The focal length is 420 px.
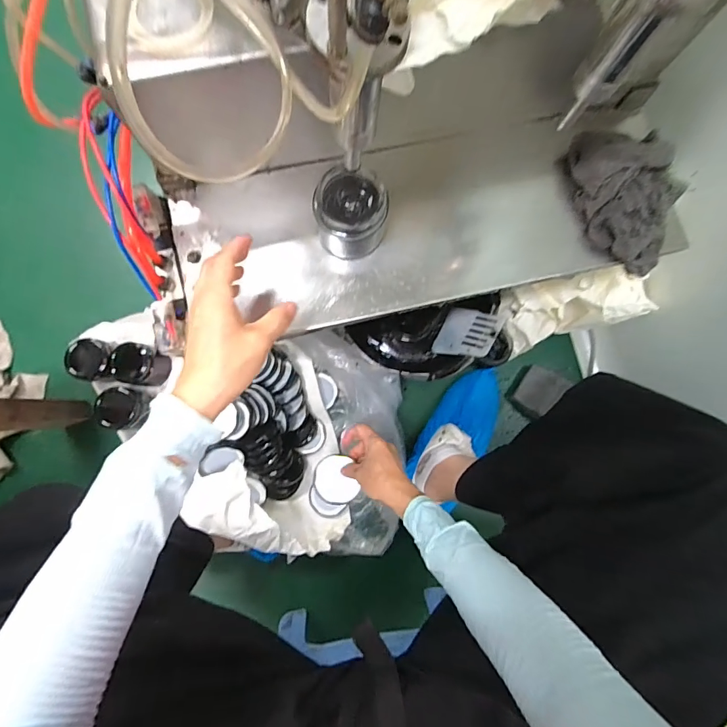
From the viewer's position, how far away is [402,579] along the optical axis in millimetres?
697

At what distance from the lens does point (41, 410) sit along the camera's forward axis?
60.7 centimetres

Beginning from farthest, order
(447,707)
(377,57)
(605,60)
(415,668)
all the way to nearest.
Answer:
(415,668), (447,707), (605,60), (377,57)

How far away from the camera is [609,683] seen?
282 millimetres

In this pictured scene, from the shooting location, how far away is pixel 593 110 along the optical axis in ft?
1.51

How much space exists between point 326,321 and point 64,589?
278 mm

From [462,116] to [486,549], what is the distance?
1.566ft

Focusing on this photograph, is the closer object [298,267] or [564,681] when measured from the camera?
[564,681]

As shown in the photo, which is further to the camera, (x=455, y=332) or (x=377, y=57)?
(x=455, y=332)

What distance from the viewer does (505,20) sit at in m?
0.31

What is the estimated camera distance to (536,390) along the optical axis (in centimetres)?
70.9

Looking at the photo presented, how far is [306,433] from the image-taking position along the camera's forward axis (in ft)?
2.29

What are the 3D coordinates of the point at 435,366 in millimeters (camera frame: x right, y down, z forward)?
(114, 5, 674)

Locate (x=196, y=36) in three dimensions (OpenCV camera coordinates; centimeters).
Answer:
(-11.8, -23.1, 30.0)

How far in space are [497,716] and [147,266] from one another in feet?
1.54

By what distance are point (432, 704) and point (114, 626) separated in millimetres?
274

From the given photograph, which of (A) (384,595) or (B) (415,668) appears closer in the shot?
(B) (415,668)

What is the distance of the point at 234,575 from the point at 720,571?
2.147 feet

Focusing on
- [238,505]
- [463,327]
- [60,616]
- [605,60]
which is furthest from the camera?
[463,327]

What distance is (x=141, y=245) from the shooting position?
379 mm

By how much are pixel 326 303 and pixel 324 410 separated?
0.32 metres

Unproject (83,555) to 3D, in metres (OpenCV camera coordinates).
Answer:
(-0.166, 0.114, 0.252)

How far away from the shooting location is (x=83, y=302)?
0.76m
